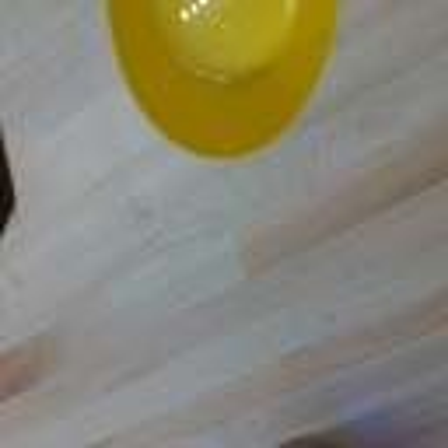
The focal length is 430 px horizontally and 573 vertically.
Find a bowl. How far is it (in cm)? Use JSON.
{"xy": [218, 78], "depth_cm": 26.9}
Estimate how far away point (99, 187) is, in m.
0.305
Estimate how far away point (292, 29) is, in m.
0.255
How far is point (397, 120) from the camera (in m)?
0.282
